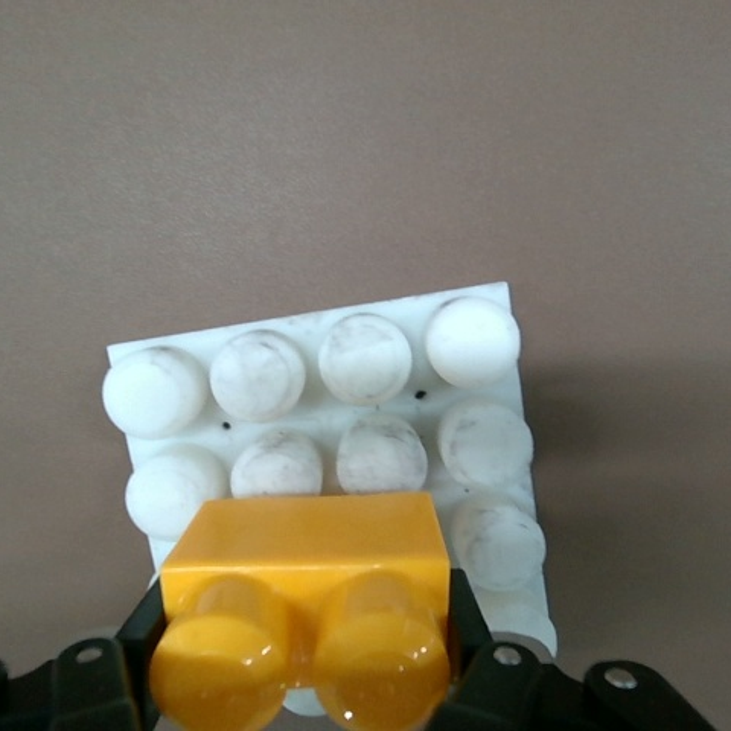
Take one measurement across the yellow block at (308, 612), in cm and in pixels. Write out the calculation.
Physical size ≈ 6.0 cm
Opposite edges: (166, 612), (446, 612)
Size in the image = 446 - 166 = 280 px
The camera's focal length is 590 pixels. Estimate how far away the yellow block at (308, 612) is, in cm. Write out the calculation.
Depth = focal length × physical size / size in the image = 590 × 6.0 / 280 = 12.6 cm
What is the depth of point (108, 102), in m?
0.18
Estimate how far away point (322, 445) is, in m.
0.19
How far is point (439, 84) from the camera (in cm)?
18.0
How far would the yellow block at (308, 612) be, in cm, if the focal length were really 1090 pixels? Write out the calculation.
Depth = focal length × physical size / size in the image = 1090 × 6.0 / 280 = 23.4 cm
